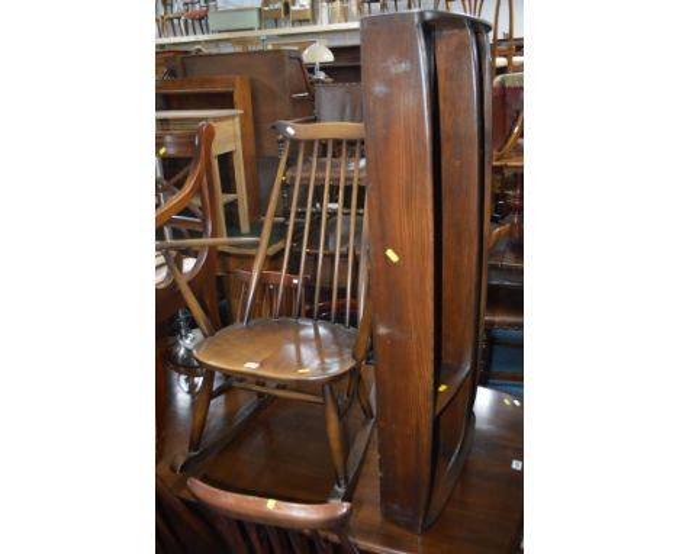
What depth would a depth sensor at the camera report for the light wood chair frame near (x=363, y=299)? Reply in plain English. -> The camera is 5.4 feet from the light wood chair frame near (x=363, y=299).
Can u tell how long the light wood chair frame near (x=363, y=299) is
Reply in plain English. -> I make the light wood chair frame near (x=363, y=299) about 2.6 feet.
